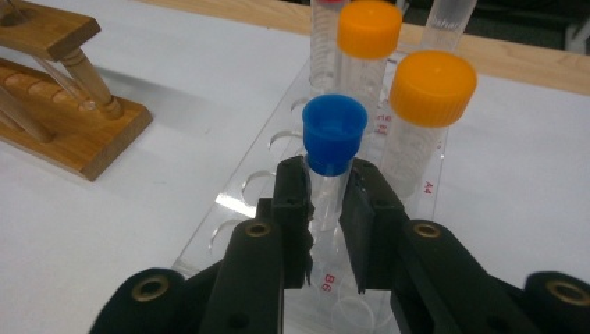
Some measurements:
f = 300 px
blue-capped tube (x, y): x=331, y=149
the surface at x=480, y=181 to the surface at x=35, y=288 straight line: 11.0 inches
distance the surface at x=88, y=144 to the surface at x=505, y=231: 11.1 inches
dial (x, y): dial not visible
